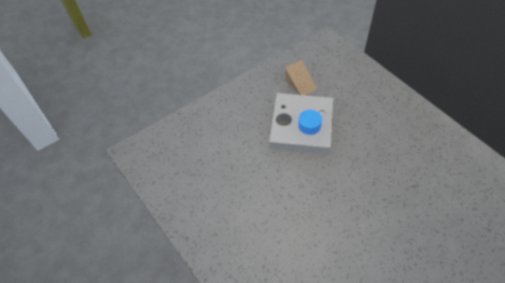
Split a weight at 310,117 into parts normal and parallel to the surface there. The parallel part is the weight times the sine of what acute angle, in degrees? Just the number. 0
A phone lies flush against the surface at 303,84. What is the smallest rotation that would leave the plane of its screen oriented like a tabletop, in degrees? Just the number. 33
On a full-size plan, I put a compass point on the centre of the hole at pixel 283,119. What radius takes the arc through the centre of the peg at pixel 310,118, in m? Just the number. 0.06
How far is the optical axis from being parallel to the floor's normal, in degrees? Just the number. 36
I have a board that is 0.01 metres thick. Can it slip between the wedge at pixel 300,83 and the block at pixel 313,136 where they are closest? yep
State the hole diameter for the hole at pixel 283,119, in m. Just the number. 0.04
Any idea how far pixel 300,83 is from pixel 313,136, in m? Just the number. 0.17
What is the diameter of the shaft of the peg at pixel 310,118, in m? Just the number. 0.05
